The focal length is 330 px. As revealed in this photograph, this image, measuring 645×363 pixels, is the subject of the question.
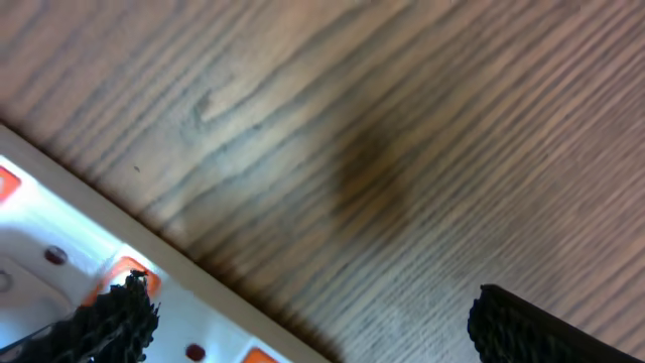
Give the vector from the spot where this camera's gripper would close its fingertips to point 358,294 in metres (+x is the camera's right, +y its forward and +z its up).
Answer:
(0.016, 0.039, -0.012)

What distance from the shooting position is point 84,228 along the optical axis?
0.348 feet

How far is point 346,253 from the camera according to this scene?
0.13 m

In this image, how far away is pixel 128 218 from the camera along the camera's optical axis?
12.3 centimetres

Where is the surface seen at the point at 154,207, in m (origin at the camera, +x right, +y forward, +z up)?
(-0.064, 0.127, -0.011)

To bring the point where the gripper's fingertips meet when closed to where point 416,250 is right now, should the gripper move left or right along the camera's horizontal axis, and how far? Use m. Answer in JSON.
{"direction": "right", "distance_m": 0.039}

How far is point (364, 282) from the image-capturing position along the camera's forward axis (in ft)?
0.44

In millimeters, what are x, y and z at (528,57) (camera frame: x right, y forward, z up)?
(80, 124, 47)

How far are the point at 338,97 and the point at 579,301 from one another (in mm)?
133

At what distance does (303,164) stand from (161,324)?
7.3 centimetres

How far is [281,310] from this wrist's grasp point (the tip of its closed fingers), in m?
0.04

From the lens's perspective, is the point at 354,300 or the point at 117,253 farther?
the point at 354,300

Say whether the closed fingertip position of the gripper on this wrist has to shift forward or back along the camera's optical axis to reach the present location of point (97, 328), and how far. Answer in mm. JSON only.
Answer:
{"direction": "back", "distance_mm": 26}

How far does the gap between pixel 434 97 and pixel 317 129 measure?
4.7 centimetres

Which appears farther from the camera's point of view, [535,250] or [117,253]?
[535,250]

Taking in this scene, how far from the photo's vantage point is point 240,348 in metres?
0.11

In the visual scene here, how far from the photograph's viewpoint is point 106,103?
0.12 m

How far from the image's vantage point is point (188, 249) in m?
0.13

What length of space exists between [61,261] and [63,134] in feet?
0.16

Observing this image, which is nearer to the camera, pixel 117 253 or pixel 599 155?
pixel 117 253

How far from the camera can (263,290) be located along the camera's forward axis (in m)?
0.13

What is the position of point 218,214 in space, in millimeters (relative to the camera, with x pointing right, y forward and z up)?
(-40, 128, -13)

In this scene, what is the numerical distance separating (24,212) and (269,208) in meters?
0.08

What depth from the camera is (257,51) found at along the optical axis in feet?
0.40

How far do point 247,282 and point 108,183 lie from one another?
2.61 inches
